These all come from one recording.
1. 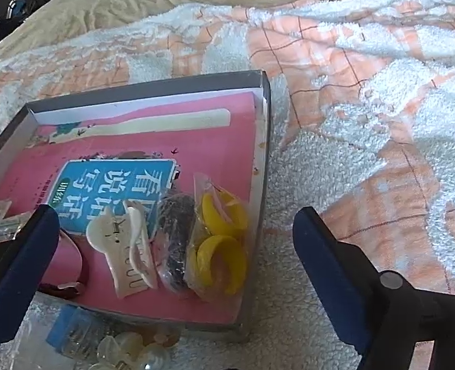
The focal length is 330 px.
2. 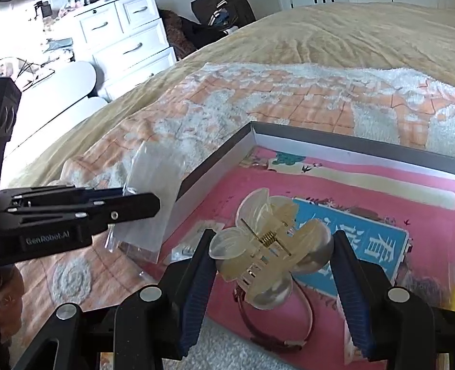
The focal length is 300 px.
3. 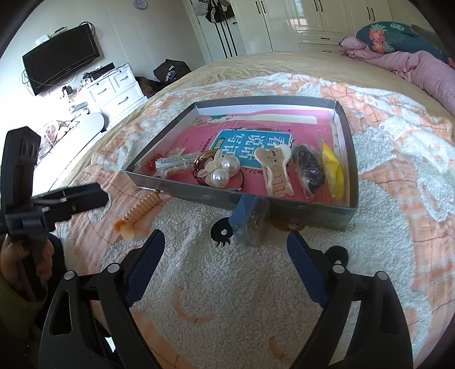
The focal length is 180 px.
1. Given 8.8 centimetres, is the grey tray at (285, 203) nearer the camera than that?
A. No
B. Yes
A
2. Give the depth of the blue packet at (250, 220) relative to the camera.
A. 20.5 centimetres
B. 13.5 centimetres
B
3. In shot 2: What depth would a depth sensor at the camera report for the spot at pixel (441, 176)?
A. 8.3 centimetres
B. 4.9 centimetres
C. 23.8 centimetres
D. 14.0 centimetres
C
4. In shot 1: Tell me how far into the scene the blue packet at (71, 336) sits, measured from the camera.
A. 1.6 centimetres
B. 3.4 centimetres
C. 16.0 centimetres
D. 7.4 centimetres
C
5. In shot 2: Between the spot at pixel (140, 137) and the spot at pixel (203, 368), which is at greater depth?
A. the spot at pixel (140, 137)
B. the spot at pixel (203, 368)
A
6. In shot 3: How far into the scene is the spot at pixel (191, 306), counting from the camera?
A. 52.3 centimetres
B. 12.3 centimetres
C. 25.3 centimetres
B
